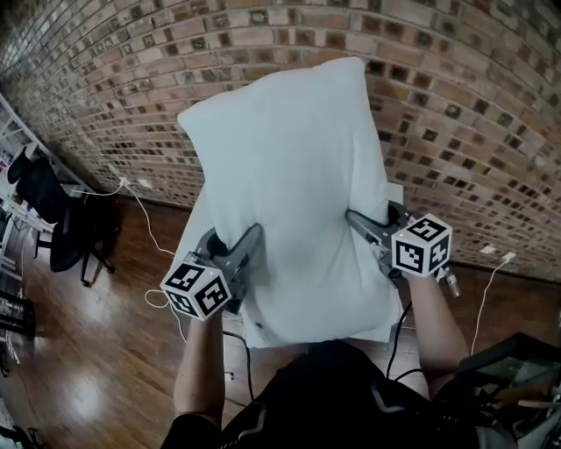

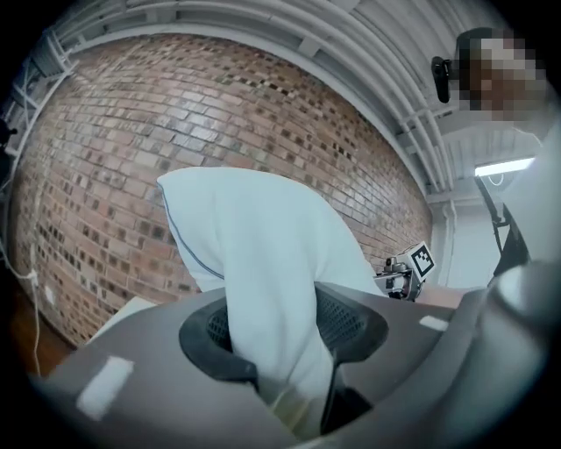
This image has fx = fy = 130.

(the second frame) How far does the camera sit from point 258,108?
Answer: 532 millimeters
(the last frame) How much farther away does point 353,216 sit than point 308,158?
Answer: 113 millimeters
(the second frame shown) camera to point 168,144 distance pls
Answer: 389 millimeters
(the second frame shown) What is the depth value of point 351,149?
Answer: 768 millimeters
